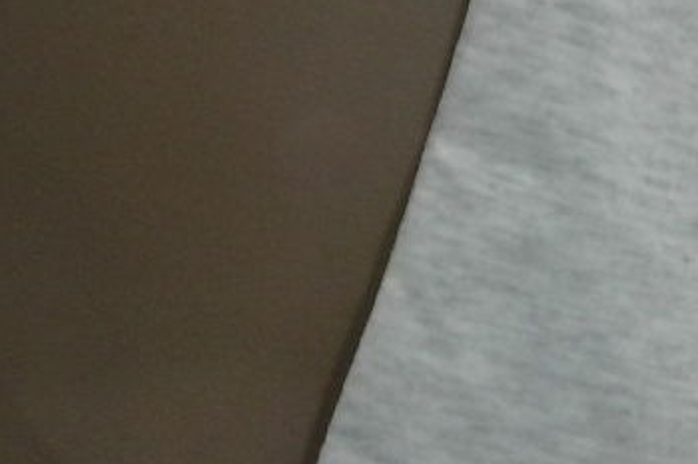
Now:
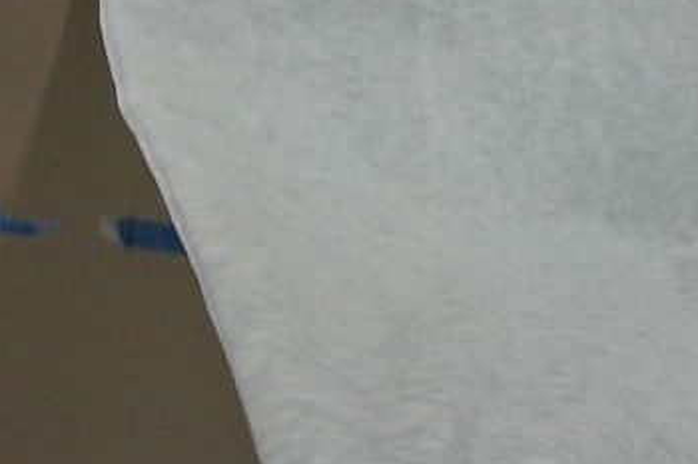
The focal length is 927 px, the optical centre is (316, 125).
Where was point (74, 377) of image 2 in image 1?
out of view
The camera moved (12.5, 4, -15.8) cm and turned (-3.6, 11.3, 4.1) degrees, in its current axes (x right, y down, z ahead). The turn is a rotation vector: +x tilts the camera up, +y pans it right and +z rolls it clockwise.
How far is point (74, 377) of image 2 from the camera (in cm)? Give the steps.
In image 1: out of view, so can't triangulate
Depth ≈ 31.7 cm
